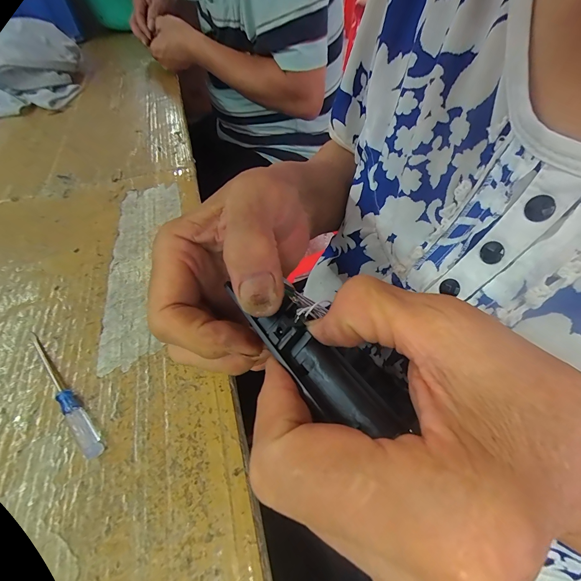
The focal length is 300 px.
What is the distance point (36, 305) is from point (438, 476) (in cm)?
31.6

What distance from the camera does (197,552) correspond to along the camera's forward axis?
6.07 inches

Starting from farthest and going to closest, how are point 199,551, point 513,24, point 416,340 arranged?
point 199,551
point 513,24
point 416,340

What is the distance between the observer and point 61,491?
173mm

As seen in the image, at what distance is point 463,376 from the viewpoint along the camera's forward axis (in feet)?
0.287

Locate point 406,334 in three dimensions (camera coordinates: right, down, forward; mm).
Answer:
(37, 14, 96)

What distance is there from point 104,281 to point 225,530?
22.4 cm

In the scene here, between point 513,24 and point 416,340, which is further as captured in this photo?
point 513,24

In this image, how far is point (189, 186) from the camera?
36.6 centimetres

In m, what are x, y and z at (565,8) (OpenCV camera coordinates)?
(0.107, -0.109, 0.116)

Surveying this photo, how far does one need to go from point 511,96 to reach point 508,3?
0.039m

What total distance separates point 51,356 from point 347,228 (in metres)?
0.252

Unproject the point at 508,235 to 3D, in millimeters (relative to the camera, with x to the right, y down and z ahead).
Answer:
(107, -27, 146)

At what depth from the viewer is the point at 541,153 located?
12.8 cm

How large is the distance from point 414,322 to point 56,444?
228mm

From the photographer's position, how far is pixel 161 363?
220mm

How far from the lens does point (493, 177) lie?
0.482ft

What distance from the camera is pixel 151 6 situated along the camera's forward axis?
0.607 metres

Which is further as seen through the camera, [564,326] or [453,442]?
[564,326]

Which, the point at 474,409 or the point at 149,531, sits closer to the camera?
the point at 474,409

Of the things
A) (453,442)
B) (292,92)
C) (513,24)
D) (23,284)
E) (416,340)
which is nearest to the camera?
(453,442)

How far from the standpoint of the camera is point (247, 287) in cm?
12.2

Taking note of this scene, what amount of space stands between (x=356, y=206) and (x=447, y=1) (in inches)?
4.83
